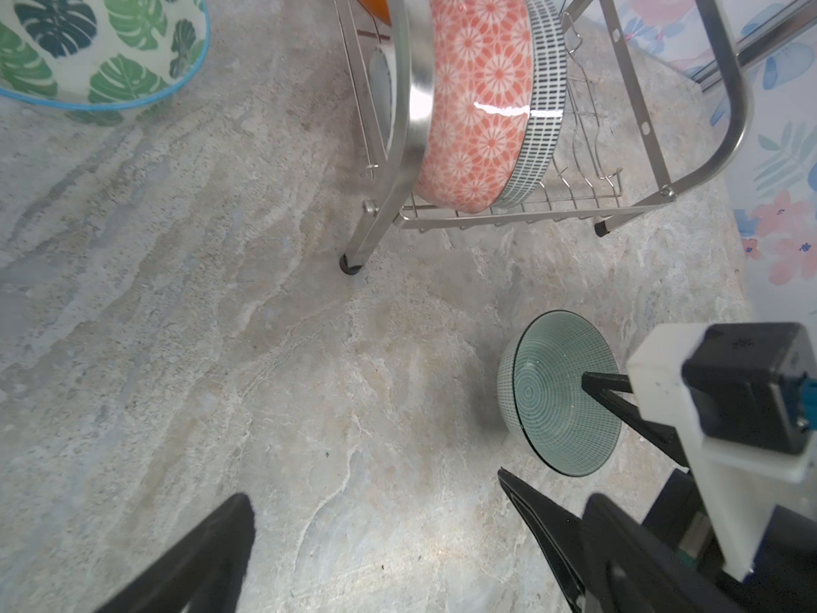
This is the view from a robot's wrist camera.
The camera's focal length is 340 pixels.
Question: Which direction, left or right, aligns the end effector with the dish rack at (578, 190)?
Answer: Right

Question: How far is the fingertip position from the mint-green bowl at (564, 424)?
Answer: Around 8.9 in

Question: which way to nudge the arm for the green-leaf bowl at (94, 60), left or right
Answer: Left

Question: How far is the green-leaf bowl at (94, 60) displaced vertically from the end effector's aim, in the end effector frame?
Answer: 4.8 in up

